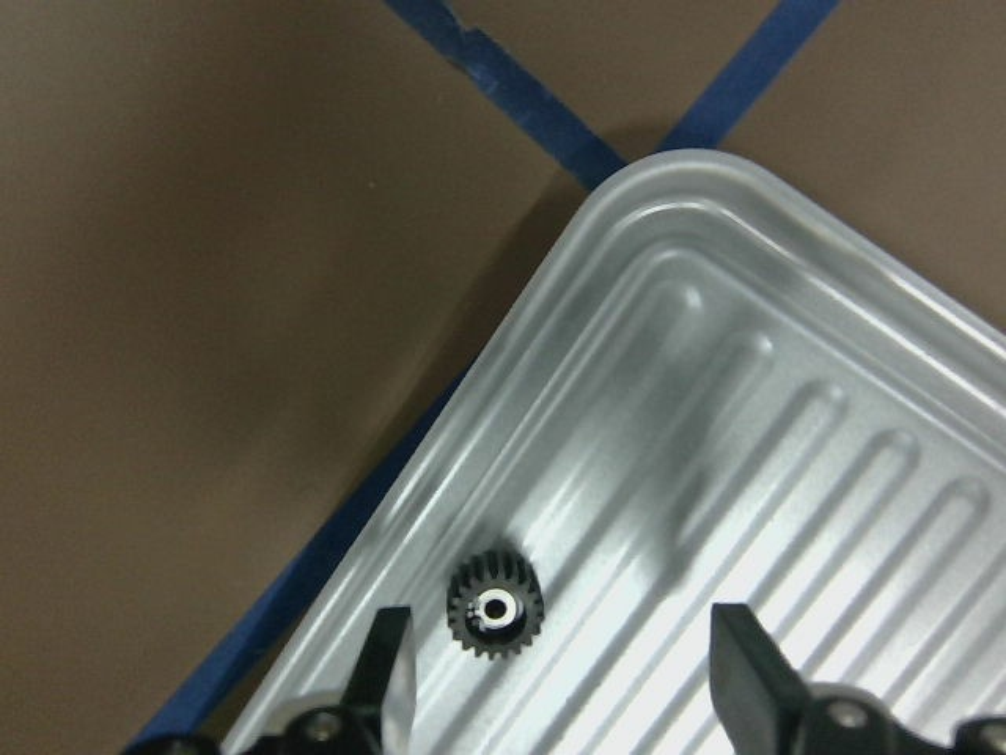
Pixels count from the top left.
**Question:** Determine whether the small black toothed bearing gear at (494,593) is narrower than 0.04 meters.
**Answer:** Yes.

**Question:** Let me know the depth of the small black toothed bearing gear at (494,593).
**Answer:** 0.160 meters.

